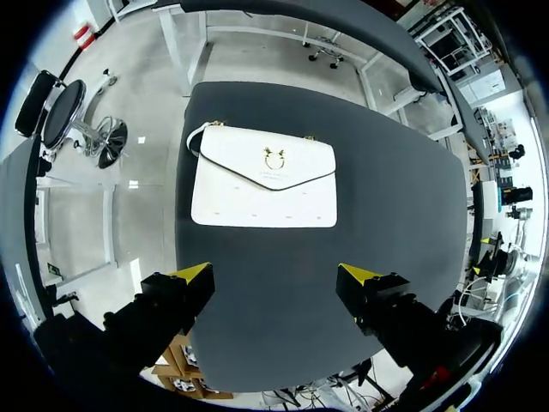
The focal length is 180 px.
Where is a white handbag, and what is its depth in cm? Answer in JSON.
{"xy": [260, 179], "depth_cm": 22.0}
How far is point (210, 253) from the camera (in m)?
0.267
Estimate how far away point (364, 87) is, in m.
1.331
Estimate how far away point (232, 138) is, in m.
0.219
